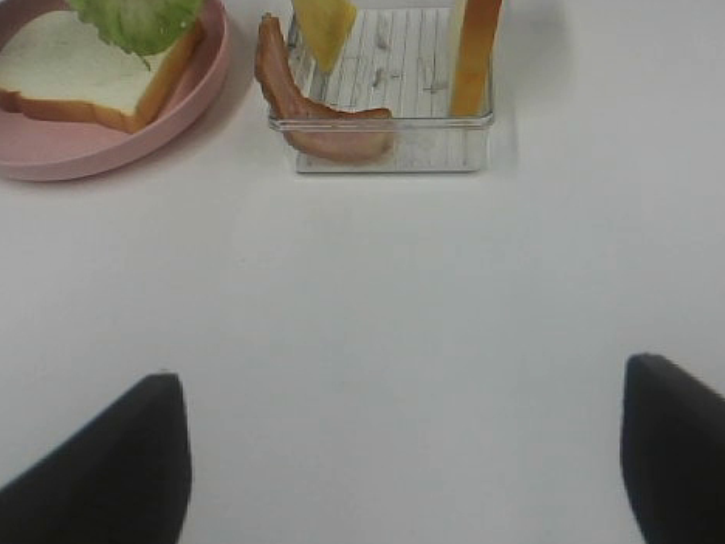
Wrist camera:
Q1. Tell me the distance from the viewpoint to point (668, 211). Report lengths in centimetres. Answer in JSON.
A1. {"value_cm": 43.6}

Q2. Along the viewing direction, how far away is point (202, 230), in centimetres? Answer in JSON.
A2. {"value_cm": 46.1}

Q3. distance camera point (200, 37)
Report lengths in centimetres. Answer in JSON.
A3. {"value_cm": 54.7}

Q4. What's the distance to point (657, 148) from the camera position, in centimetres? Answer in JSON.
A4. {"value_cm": 46.5}

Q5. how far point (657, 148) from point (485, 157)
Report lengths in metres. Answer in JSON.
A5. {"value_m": 0.105}

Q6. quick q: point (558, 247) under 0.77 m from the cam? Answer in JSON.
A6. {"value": true}

